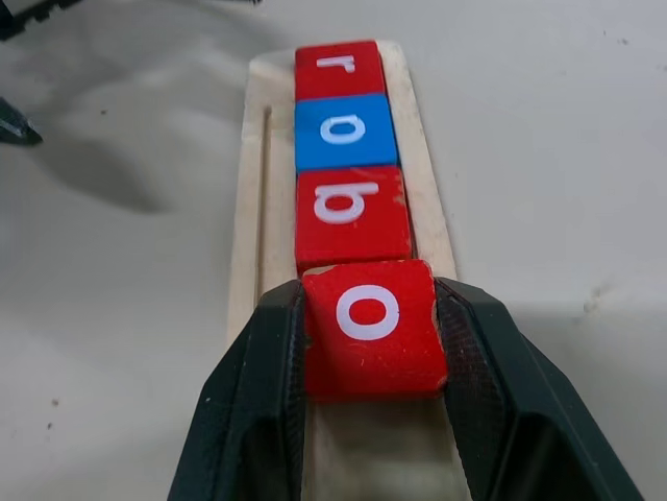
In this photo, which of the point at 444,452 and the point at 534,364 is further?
the point at 444,452

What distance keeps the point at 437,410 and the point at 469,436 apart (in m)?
0.02

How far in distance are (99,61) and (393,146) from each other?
5.44 inches

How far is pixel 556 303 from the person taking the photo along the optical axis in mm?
105

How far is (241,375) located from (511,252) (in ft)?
0.27

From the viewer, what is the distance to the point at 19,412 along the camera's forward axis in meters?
0.10

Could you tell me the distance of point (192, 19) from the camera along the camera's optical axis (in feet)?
0.61

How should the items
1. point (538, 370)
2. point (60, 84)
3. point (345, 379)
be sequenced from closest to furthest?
1. point (538, 370)
2. point (345, 379)
3. point (60, 84)

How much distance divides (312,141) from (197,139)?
0.05m

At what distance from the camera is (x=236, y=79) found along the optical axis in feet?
0.54

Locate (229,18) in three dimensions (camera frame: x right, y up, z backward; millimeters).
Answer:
(-44, 104, -185)

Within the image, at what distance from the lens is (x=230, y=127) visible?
0.494 feet

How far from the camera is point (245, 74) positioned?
16.5 cm

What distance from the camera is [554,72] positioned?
15.0 centimetres

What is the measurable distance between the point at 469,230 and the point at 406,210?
21 mm

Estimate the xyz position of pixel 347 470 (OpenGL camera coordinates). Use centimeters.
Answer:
(0.4, -4.7, -8.8)

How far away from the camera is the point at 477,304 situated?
79 mm

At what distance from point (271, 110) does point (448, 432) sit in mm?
117

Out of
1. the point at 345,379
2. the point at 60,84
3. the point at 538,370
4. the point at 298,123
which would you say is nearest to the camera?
the point at 538,370

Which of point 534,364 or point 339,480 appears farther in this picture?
point 339,480

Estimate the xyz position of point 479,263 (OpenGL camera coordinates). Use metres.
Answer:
(0.042, -0.004, -0.112)

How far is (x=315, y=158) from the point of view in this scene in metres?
0.12
